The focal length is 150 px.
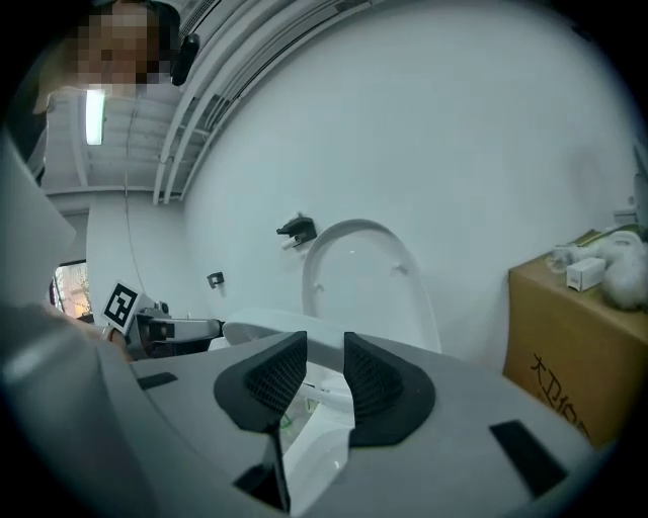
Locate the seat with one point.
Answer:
(259, 320)

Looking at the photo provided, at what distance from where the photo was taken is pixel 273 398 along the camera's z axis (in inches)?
2.76

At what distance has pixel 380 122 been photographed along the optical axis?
0.511 m

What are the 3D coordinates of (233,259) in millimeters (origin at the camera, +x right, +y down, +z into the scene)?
(-747, 4, 1151)

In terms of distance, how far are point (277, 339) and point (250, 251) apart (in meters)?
1.050

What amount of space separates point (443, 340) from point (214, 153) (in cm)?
235.3

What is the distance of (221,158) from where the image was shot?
1.157 m

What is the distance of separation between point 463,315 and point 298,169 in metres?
1.010

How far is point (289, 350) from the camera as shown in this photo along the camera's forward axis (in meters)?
0.084

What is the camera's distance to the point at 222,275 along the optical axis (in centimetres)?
129.6

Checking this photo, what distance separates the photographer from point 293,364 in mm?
89

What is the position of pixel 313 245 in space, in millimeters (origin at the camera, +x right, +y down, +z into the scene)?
(-36, -44, 492)

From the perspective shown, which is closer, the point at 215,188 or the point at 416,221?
the point at 416,221

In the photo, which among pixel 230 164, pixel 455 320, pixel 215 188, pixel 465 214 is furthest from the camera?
pixel 215 188

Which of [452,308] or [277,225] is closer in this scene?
[452,308]

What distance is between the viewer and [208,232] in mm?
1387

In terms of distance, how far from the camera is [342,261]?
0.468 metres

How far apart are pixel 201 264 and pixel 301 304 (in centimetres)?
156.9
